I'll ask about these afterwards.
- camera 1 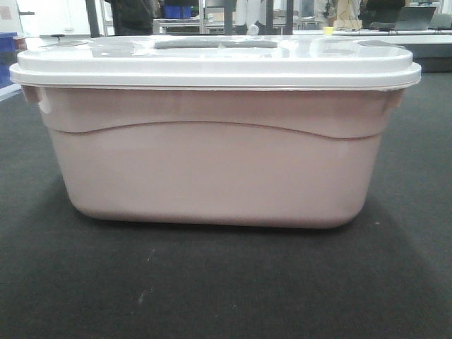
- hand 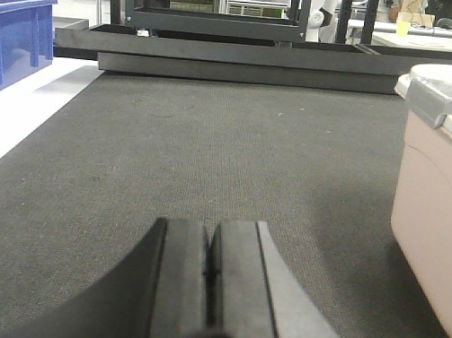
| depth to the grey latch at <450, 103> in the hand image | 297mm |
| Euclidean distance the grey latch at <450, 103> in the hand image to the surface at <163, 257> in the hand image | 266mm |
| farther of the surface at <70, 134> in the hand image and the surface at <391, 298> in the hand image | the surface at <70, 134> in the hand image |
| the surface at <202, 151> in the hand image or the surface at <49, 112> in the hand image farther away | the surface at <49, 112> in the hand image |
